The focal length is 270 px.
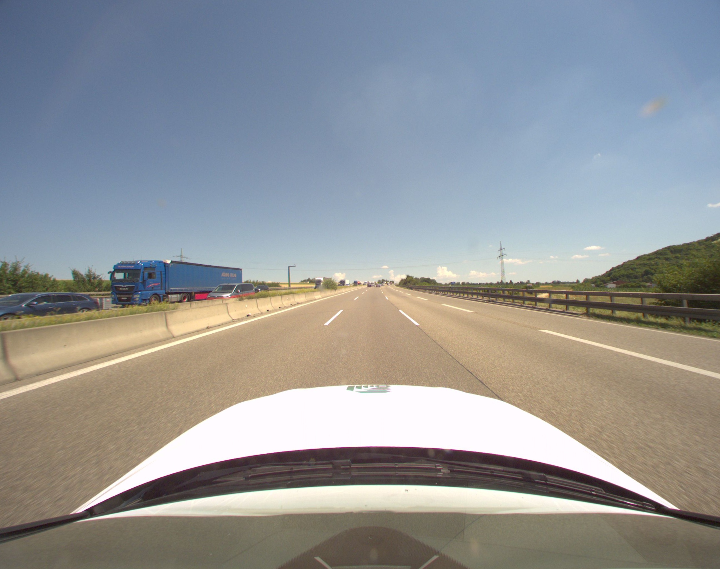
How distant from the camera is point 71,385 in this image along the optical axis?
419 cm

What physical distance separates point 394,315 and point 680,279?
12.4 metres

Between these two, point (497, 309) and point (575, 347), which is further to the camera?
point (497, 309)

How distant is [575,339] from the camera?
23.4 feet

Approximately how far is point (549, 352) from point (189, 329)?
1018 cm

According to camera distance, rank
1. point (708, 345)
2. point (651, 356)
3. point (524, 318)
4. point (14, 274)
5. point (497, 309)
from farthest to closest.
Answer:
point (14, 274)
point (497, 309)
point (524, 318)
point (708, 345)
point (651, 356)

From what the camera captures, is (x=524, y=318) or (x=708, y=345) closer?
(x=708, y=345)

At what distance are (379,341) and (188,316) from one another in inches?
258

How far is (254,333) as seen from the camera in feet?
28.2

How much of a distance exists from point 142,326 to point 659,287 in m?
20.2

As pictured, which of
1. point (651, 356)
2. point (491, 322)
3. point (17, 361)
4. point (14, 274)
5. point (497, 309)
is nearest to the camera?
point (17, 361)

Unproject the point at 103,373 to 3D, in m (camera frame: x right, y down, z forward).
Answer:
(-4.68, 1.60, 4.81)

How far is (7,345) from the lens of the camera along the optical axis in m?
4.47

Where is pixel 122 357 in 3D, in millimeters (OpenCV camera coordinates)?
(-5213, 1590, 5777)

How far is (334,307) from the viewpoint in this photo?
1815cm

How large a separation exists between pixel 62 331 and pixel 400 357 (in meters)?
6.73

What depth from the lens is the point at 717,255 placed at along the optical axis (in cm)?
1048

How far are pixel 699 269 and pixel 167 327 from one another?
19780mm

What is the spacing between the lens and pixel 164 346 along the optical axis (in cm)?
689

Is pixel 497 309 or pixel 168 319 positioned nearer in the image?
pixel 168 319

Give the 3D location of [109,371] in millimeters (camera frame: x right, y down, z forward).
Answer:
(-4676, 1592, 4922)

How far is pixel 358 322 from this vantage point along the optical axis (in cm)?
1087

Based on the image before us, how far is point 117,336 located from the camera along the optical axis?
21.0 ft
